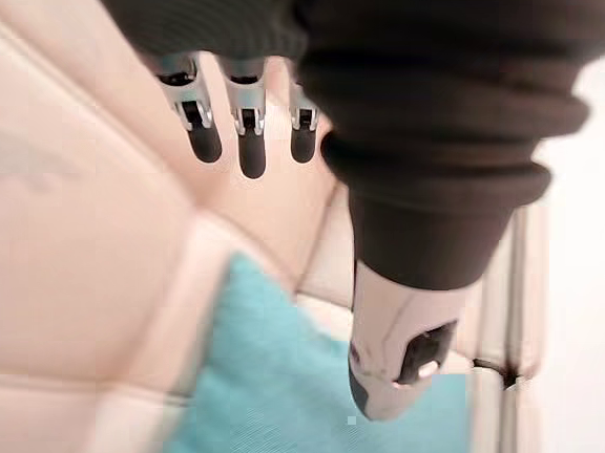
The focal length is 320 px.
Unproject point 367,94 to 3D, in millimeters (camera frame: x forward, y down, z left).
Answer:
(57, -23, -11)

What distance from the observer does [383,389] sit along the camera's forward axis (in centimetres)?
12.2

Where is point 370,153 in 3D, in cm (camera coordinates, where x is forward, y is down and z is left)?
(6.5, -1.5, -1.4)

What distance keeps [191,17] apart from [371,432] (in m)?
0.37

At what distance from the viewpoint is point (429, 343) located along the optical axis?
0.09 m

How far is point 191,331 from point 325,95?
332mm

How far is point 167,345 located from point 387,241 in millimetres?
307

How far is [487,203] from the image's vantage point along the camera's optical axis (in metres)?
0.06

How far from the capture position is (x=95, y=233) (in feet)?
0.80

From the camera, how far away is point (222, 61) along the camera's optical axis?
0.295 ft

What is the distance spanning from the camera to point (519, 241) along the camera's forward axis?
65.6 centimetres

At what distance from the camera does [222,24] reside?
0.07 metres

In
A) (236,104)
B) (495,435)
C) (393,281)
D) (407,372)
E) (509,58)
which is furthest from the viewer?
(495,435)

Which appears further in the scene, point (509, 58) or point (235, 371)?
point (235, 371)

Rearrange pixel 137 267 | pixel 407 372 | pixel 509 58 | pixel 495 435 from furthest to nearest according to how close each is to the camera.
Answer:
pixel 495 435, pixel 137 267, pixel 407 372, pixel 509 58

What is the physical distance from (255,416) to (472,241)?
11.63 inches

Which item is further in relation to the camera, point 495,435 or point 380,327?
point 495,435

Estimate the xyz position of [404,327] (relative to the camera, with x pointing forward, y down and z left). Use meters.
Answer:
(0.087, 0.028, -0.028)

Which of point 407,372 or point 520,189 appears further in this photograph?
point 407,372

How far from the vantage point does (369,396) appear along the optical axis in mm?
129

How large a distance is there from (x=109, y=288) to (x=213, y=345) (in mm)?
119

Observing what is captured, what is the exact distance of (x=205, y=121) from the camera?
0.14m

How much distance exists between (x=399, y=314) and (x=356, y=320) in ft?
0.08
